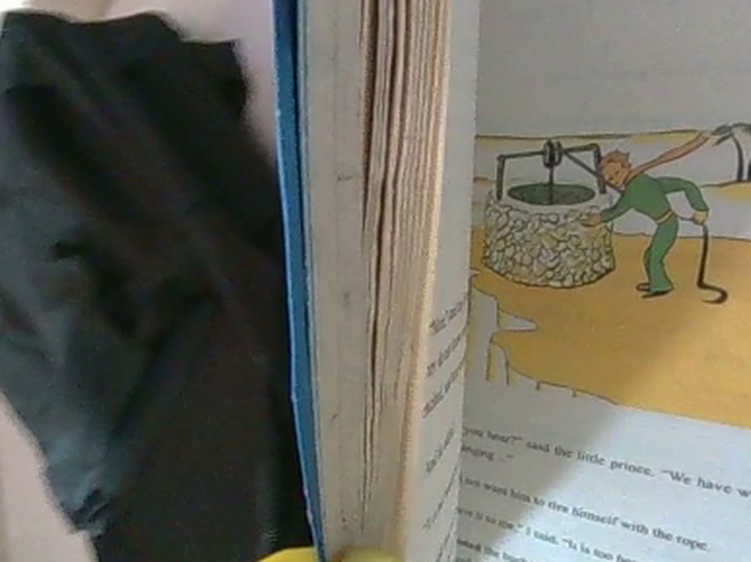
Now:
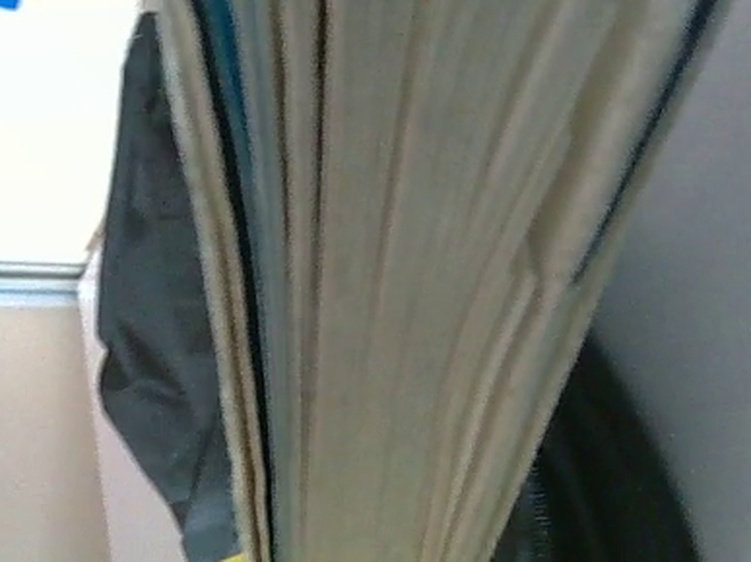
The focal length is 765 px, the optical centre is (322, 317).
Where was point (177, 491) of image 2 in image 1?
[43, 431]
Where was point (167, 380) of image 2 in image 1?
[30, 332]
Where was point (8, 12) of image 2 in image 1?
out of view
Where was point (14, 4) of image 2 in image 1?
out of view
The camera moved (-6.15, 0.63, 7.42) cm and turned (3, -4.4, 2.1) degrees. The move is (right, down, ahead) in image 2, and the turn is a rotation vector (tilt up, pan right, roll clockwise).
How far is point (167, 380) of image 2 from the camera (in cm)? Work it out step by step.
In image 1: (30, 332)
Lens distortion: small
Without the rotation = (30, 332) rotated by (-3, 4.4, -2.1) degrees = (96, 381)
Parallax in x = 96 - 167 = -71 px
Pixels from centre = 96 - 322 = -226 px
Depth = (focal length * move right - pixels from centre * move ahead) / parallax = (765 * (-6.15) - (-226) * 7.42) / (-71) = (-4704.75 - (-1676.92)) / (-71) = -3027.83 / (-71) = 42.6 cm
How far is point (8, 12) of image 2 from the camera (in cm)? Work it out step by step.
In image 1: out of view, so can't triangulate
Depth by eye ~ 53.5 cm
